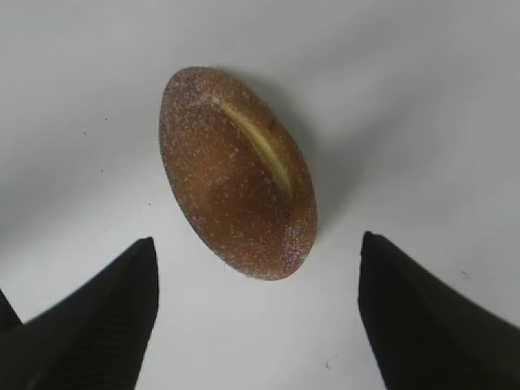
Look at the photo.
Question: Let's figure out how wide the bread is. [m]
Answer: 0.059

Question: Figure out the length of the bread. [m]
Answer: 0.115

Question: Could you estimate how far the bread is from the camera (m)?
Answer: 0.171

